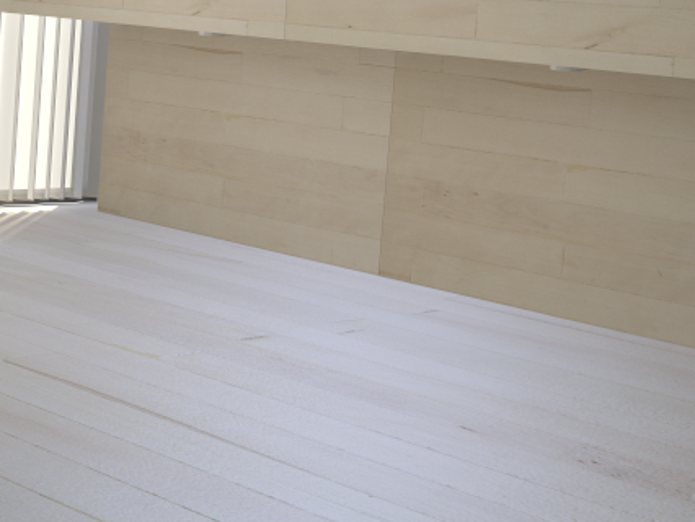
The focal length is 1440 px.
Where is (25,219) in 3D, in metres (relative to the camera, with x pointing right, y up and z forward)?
(-0.94, 0.13, 4.35)

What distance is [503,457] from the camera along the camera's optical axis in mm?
2256

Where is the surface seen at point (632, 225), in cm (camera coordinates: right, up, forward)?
(65, 8, 324)

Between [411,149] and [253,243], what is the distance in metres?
0.65

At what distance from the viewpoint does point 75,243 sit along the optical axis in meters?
3.97

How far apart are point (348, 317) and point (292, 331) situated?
22cm

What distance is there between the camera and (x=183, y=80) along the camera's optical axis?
14.1ft

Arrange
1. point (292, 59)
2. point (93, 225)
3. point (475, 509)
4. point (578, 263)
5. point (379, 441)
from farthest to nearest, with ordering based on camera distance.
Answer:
point (93, 225) → point (292, 59) → point (578, 263) → point (379, 441) → point (475, 509)

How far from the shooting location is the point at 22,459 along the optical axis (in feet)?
6.94

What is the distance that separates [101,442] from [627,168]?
1.50m

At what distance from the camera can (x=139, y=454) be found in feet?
7.11

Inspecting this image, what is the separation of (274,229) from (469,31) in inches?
47.2

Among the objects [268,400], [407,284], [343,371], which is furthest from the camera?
[407,284]

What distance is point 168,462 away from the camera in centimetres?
214

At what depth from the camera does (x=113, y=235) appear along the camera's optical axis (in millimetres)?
4159

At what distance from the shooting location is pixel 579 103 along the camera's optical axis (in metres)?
3.32

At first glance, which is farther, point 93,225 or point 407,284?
point 93,225

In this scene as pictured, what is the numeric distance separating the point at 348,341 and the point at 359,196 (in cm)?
90

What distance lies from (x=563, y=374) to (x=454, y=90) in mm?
1001

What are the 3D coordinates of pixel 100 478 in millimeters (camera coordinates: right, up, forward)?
(-334, -294, 2050)

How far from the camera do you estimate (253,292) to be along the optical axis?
3455 mm

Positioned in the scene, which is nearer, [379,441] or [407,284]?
[379,441]

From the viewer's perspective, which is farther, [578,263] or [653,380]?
[578,263]
